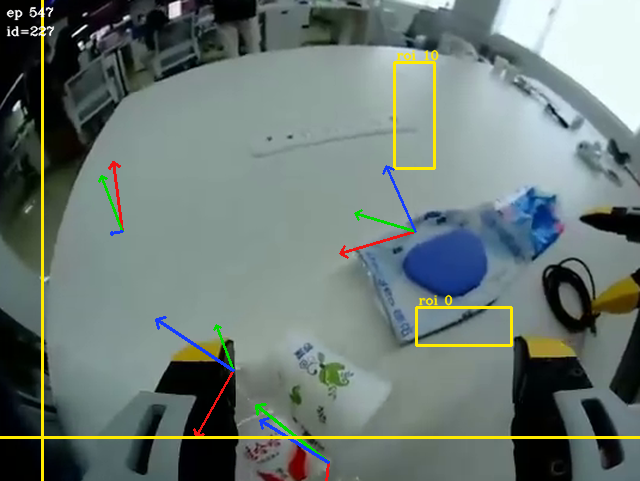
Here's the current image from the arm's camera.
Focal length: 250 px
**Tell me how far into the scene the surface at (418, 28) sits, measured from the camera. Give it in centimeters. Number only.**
165.0

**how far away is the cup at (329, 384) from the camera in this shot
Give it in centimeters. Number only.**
14.9

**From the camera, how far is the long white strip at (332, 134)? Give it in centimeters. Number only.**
39.3

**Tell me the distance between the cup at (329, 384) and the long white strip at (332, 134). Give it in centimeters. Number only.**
36.3

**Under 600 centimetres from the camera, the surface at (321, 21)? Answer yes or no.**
yes

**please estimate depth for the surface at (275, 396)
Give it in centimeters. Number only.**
15.9

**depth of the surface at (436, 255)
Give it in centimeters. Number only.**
25.8

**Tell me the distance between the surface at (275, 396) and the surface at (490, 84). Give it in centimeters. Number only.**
109.9

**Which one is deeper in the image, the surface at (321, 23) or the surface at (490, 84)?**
surface at (321, 23)

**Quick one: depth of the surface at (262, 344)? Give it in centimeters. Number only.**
22.1

